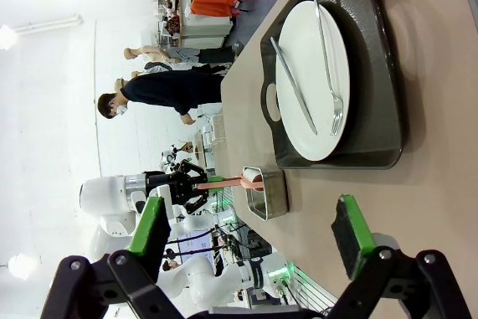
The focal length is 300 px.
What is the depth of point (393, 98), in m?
0.299
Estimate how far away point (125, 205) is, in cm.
63.5
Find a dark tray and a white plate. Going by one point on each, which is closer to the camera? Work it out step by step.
Dark tray: pixel (374, 26), depth: about 33.9 cm
White plate: pixel (300, 43), depth: about 51.2 cm
Depths: 33.9 < 51.2
Closer to the camera: dark tray
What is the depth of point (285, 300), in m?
1.040
